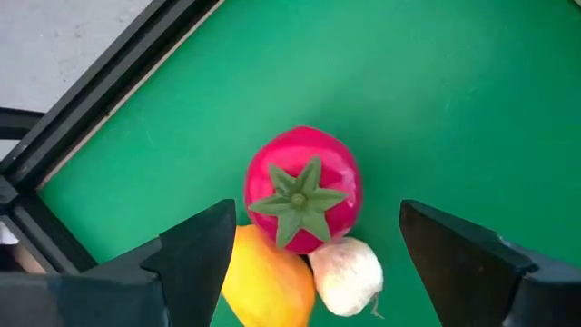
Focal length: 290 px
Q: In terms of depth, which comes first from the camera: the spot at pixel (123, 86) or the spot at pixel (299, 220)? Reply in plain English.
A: Comparing the spot at pixel (123, 86) with the spot at pixel (299, 220), the nearer to the camera is the spot at pixel (299, 220).
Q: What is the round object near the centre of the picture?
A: It is a red tomato with a green star-shaped top.
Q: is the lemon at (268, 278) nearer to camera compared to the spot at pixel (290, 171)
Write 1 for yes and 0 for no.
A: 0
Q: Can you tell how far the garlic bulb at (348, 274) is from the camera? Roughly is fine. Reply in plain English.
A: Measured from the camera, the garlic bulb at (348, 274) is 17 cm away.
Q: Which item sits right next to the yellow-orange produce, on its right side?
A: The whitish garlic bulb
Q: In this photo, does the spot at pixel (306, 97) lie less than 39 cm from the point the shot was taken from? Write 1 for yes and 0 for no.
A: 1
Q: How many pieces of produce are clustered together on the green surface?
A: Three
